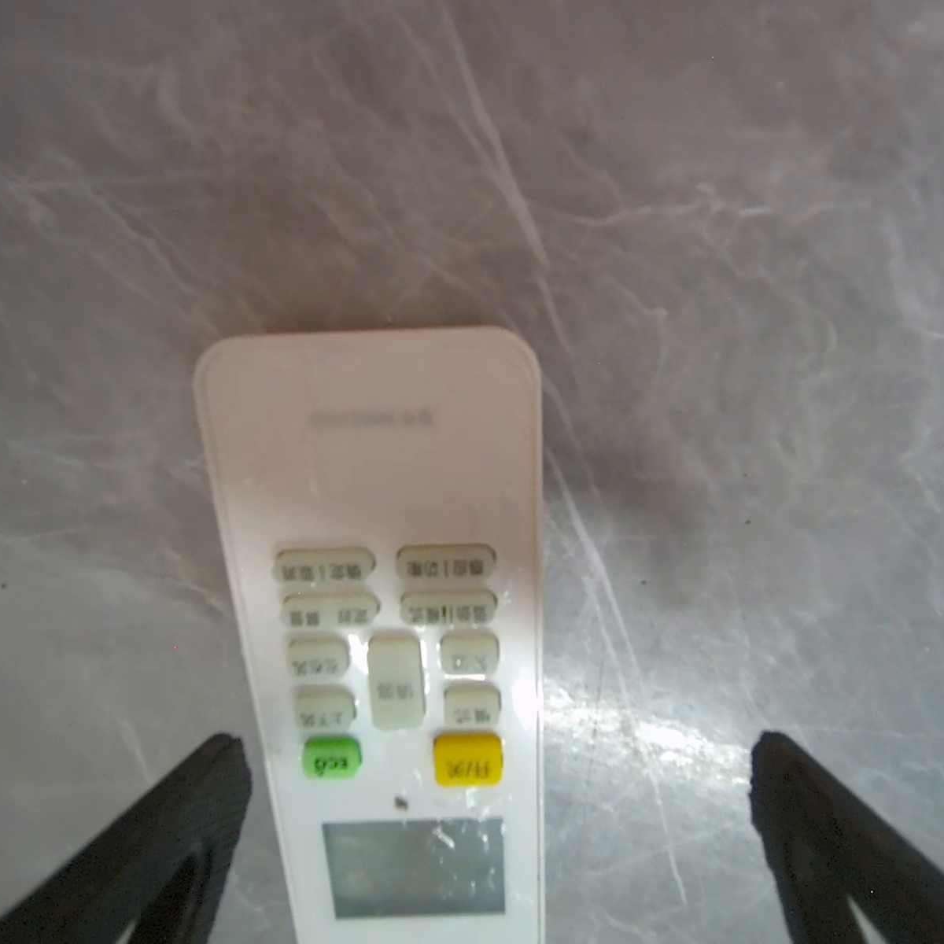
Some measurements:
Robot: what's my move to the white rectangular plastic remote control seen at <385, 573> in my own frame, on all axes? I need it in millimeters. No need to be exact. Return JSON. Use signs: + is right and down and forward.
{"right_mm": -19, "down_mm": -31, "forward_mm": 12}
